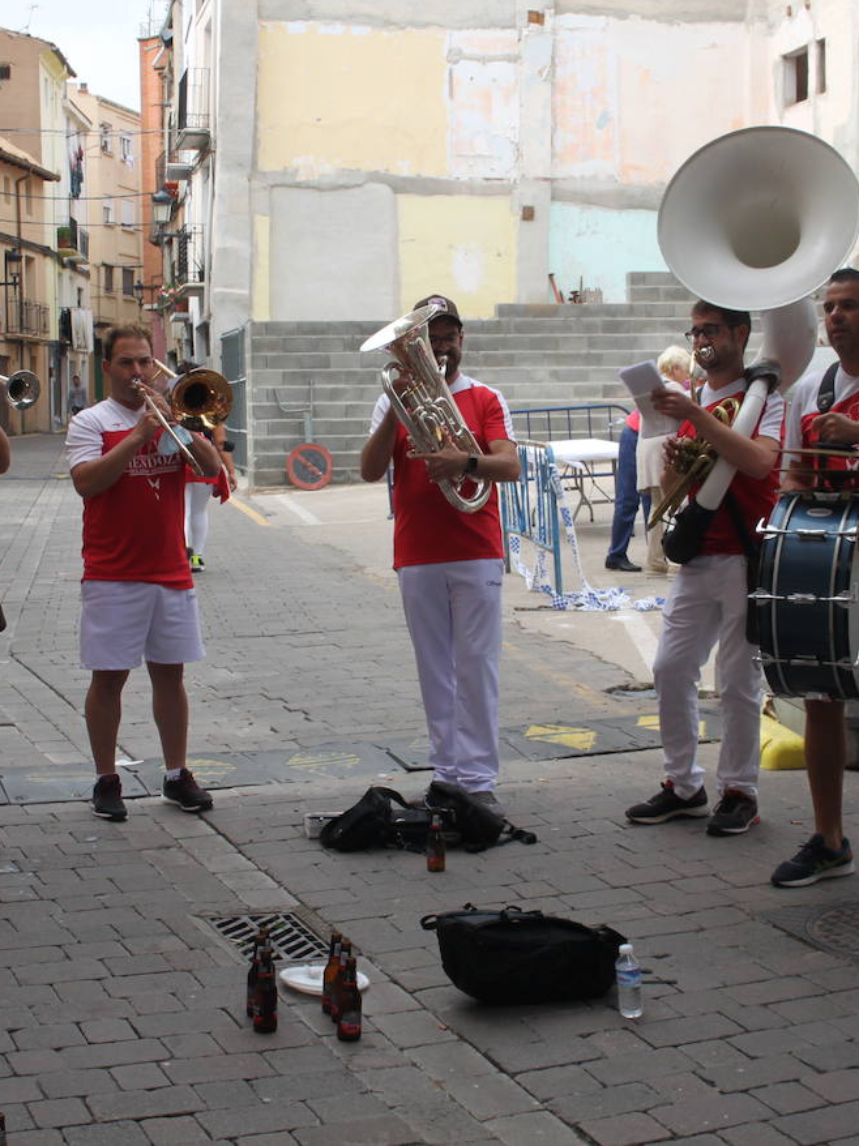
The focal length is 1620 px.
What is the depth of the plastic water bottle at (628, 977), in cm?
432.8
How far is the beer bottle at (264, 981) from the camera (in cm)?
422.7
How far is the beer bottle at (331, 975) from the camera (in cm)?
429.3
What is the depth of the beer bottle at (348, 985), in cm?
420.3
